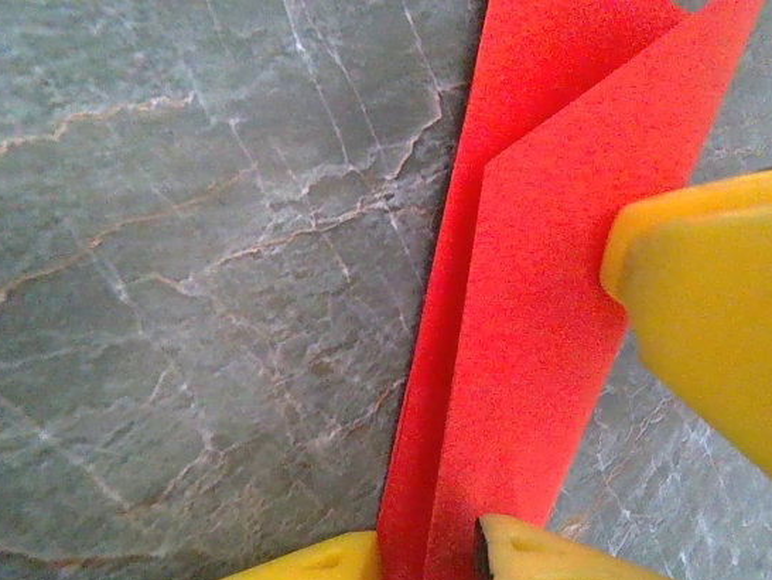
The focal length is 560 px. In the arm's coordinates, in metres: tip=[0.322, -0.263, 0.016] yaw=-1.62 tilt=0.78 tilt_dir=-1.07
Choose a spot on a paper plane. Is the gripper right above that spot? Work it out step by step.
Paper plane: pixel (530, 283)
Where the gripper would land: (422, 541)
Gap right in the image ≈ 0.023 m
Gap up in the image ≈ 0.044 m
Image right, in the arm's axes = (cos(yaw), sin(yaw)) = (cos(-1.62), sin(-1.62)) = (-0.049, -0.999)
Image up, in the arm's axes = (-sin(yaw), cos(yaw)) = (0.999, -0.049)
Move = gap right × image right + gap up × image up = 0.023 × (-0.049, -0.999) + 0.044 × (0.999, -0.049) = (0.043, -0.025) m
New position = tip + move = (0.322, -0.263) + (0.043, -0.025) = (0.365, -0.288) m
Length of the move = √(0.043² + (-0.025)²) = 0.050 m
Lined up (within 0.02 m)? 0.050 ≥ 0.02, so no
